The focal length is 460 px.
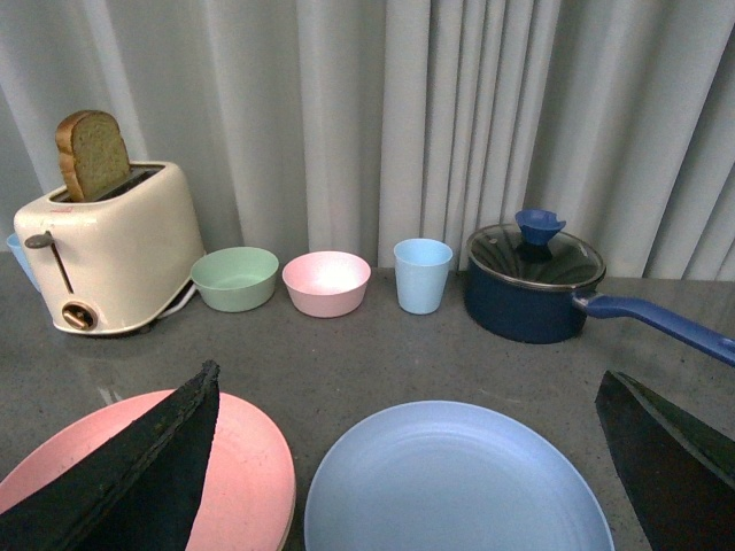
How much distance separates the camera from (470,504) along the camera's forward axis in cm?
37.0

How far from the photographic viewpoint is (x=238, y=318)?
60.4 cm

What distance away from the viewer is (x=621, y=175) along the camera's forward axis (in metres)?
0.660

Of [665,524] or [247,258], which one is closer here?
[665,524]

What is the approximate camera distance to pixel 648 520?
3.34 inches

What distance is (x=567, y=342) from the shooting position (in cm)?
56.6

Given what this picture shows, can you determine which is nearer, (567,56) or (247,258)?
(567,56)

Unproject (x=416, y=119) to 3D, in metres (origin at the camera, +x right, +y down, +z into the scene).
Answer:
(0.062, -0.209, 0.592)

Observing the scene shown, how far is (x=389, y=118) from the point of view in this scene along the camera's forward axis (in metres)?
0.600

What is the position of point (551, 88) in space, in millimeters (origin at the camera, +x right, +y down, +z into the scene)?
(240, -252, 595)

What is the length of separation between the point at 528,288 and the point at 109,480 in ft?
1.656

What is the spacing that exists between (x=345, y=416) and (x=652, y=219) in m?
0.532

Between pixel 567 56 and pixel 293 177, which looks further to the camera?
pixel 293 177

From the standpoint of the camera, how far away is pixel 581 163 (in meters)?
0.622

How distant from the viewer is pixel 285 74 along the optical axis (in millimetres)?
608

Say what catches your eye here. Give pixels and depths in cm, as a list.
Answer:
- light blue plate (453, 482): 38.7 cm
- cream plate (287, 519): 33.3 cm

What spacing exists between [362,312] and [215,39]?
386 mm

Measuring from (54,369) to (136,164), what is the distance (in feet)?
0.968
